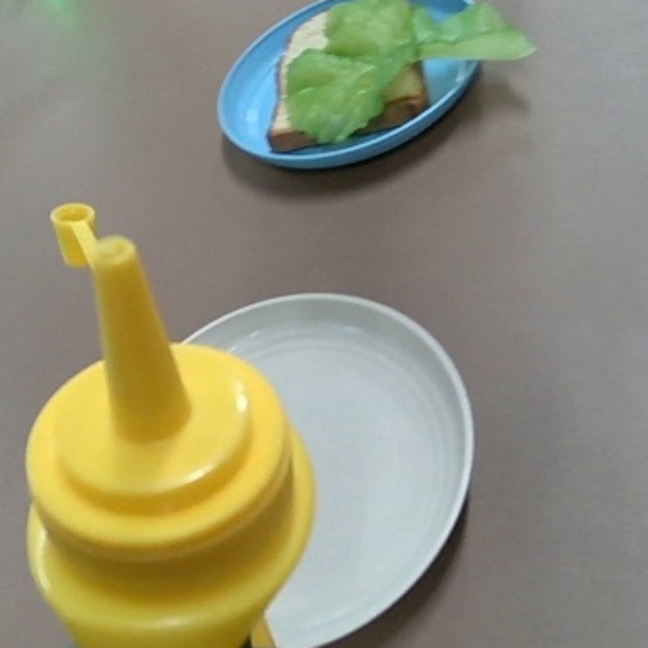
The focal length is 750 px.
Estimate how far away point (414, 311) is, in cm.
42.8
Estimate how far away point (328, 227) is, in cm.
49.3
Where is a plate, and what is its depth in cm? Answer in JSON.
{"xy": [371, 392], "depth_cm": 39.7}
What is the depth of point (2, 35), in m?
0.879
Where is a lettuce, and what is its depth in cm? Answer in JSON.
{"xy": [381, 35], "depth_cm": 51.7}
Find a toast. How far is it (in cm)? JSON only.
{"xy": [406, 94], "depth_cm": 50.6}
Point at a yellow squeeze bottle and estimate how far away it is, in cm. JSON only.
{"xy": [163, 460], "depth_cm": 10.4}
